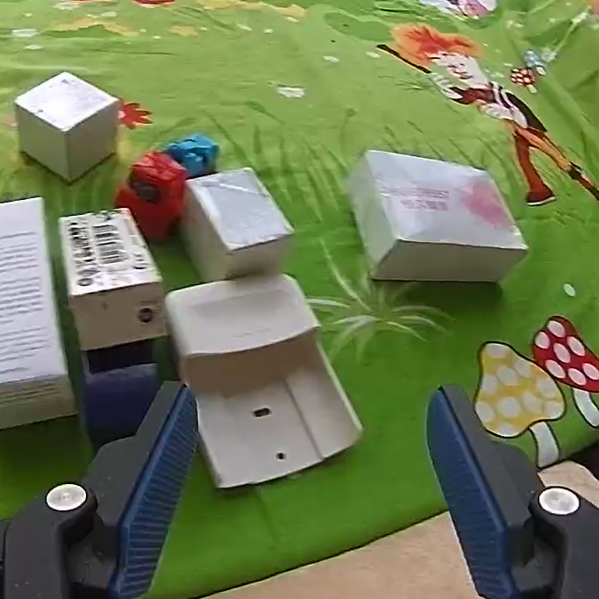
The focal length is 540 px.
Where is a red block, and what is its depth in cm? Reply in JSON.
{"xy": [154, 195], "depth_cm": 24.2}
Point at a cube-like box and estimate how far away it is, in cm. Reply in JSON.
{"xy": [67, 124], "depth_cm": 24.0}
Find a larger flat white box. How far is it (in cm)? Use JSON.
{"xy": [433, 217], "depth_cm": 27.7}
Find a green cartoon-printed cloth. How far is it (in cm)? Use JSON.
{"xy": [231, 67], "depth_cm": 37.3}
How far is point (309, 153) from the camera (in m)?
0.334
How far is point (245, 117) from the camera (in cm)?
34.0
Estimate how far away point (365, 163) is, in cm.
29.6
